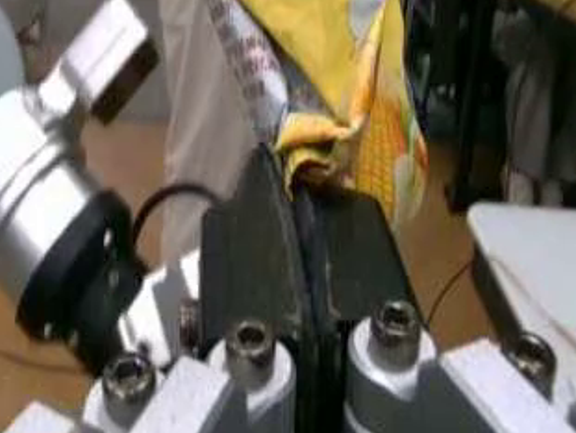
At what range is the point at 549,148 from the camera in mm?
2279

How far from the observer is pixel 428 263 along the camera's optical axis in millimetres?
2108

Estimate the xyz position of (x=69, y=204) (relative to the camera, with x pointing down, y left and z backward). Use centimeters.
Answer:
(-0.4, 9.7, -25.8)

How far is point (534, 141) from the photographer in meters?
2.261

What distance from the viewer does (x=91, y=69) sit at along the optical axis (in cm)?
26.8

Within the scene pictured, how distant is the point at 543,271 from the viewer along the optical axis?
0.541m

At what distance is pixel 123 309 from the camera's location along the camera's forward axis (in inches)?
10.11

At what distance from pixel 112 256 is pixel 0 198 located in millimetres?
52

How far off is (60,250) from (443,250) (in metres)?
2.021

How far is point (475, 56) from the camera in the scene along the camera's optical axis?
2268mm

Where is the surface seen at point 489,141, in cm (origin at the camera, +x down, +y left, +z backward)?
(-23.1, -80.4, -253.2)

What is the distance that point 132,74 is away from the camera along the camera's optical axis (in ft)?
0.933

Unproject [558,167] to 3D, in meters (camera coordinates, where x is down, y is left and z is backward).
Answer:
(-0.136, -0.962, -2.285)

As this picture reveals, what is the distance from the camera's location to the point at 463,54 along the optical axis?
2.423 meters
